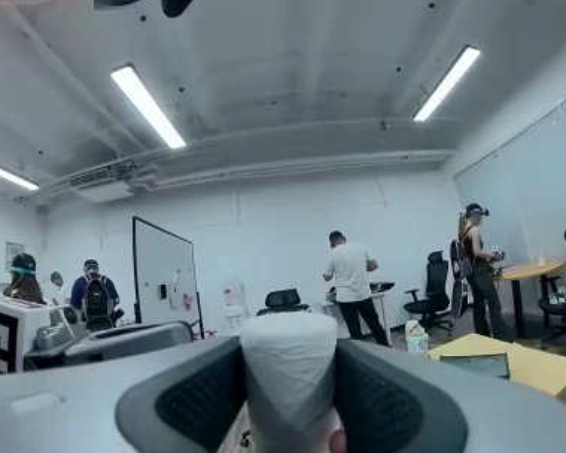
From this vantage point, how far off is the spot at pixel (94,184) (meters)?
2.760
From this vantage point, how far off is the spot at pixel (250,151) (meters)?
3.474
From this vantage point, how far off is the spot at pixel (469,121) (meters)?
2.478
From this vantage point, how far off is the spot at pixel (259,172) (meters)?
2.988
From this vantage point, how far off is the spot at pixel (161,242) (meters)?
1.634
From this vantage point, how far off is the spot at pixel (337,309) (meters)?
2.983
